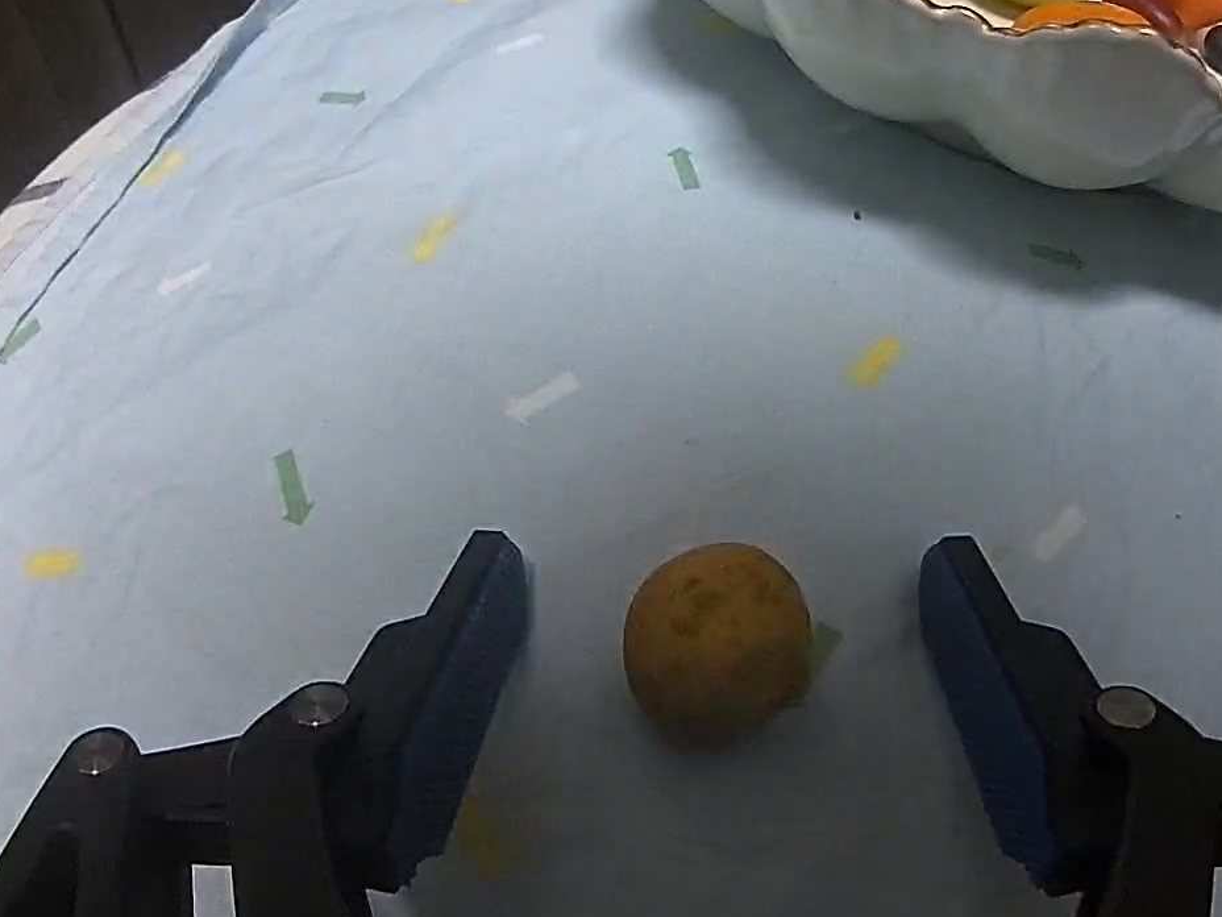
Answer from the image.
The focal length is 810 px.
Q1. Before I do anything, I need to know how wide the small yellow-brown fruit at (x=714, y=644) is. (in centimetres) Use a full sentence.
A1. The physical width of the small yellow-brown fruit at (x=714, y=644) comes out to 2.6 cm.

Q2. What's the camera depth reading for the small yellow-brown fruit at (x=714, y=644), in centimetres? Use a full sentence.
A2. Seen from the camera, the small yellow-brown fruit at (x=714, y=644) lies at a depth of 9.5 cm.

